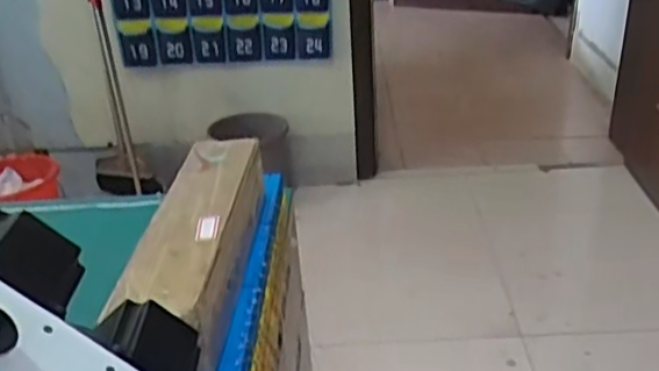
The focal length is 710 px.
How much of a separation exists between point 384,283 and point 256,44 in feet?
3.049

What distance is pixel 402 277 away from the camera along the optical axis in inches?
70.81

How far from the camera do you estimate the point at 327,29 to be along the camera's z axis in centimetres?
214.8

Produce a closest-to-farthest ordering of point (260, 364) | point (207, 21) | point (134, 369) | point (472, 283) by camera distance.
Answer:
1. point (134, 369)
2. point (260, 364)
3. point (472, 283)
4. point (207, 21)

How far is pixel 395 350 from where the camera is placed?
5.301 ft

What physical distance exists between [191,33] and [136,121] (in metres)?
0.354

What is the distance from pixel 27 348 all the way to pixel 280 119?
181.0cm

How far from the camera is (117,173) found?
2408 millimetres

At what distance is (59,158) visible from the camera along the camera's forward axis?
2658mm

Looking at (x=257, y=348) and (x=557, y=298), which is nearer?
(x=257, y=348)

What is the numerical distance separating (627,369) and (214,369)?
4.263 feet

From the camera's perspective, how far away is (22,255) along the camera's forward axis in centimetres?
40.0

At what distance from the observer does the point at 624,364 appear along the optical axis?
1526mm

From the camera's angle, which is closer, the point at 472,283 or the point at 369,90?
the point at 472,283

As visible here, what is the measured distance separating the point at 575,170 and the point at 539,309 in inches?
26.91

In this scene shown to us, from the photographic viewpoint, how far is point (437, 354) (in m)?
1.587

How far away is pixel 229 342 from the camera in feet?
1.690

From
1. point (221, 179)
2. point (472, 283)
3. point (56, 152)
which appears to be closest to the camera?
point (221, 179)

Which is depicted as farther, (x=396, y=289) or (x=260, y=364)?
(x=396, y=289)

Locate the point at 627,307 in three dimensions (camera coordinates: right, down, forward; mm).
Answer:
(708, 290, 1648)

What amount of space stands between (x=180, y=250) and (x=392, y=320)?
4.021 ft

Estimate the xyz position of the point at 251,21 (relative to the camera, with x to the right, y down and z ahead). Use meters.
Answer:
(-0.253, -0.536, 2.365)

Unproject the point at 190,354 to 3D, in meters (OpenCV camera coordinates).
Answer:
(-0.085, 0.103, 0.434)
